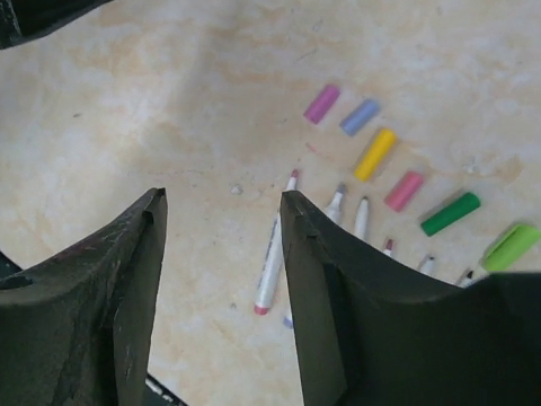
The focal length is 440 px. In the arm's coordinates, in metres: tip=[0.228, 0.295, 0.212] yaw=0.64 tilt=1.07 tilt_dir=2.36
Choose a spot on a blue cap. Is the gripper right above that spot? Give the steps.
Blue cap: at (367, 109)
Where the gripper would land: (297, 210)
Offset right in the image ≈ 0.056 m
Offset up in the image ≈ 0.073 m
Image right, in the arm's axes = (cos(yaw), sin(yaw)) = (cos(0.64), sin(0.64)) = (0.802, 0.597)
Image up, in the arm's axes = (-sin(yaw), cos(yaw)) = (-0.597, 0.802)
Move = offset right · image right + offset up · image up = 0.056 · (0.802, 0.597) + 0.073 · (-0.597, 0.802) = (0.001, 0.092) m
Goal = tip + move = (0.228, 0.295) + (0.001, 0.092) = (0.229, 0.387) m
Distance to move = √(0.001² + 0.092²) = 0.092 m
Lined up (within 0.02 m)? 0.092 ≥ 0.02, so no
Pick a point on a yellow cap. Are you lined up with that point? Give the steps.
Yellow cap: at (386, 140)
Where the gripper would land: (297, 210)
Offset right in the image ≈ 0.066 m
Offset up in the image ≈ 0.049 m
Image right, in the arm's axes = (cos(yaw), sin(yaw)) = (cos(0.64), sin(0.64)) = (0.802, 0.597)
Image up, in the arm's axes = (-sin(yaw), cos(yaw)) = (-0.597, 0.802)
Move = offset right · image right + offset up · image up = 0.066 · (0.802, 0.597) + 0.049 · (-0.597, 0.802) = (0.024, 0.079) m
Goal = tip + move = (0.228, 0.295) + (0.024, 0.079) = (0.252, 0.374) m
Distance to move = √(0.024² + 0.079²) = 0.083 m
Lined up (within 0.02 m)? 0.083 ≥ 0.02, so no
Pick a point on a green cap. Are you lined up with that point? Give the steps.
Green cap: at (508, 248)
Where the gripper would land: (297, 210)
Offset right in the image ≈ 0.142 m
Offset up in the image ≈ -0.026 m
Image right, in the arm's axes = (cos(yaw), sin(yaw)) = (cos(0.64), sin(0.64)) = (0.802, 0.597)
Image up, in the arm's axes = (-sin(yaw), cos(yaw)) = (-0.597, 0.802)
Move = offset right · image right + offset up · image up = 0.142 · (0.802, 0.597) + (-0.026) · (-0.597, 0.802) = (0.129, 0.064) m
Goal = tip + move = (0.228, 0.295) + (0.129, 0.064) = (0.357, 0.359) m
Distance to move = √(0.129² + 0.064²) = 0.144 m
Lined up (within 0.02 m)? 0.144 ≥ 0.02, so no
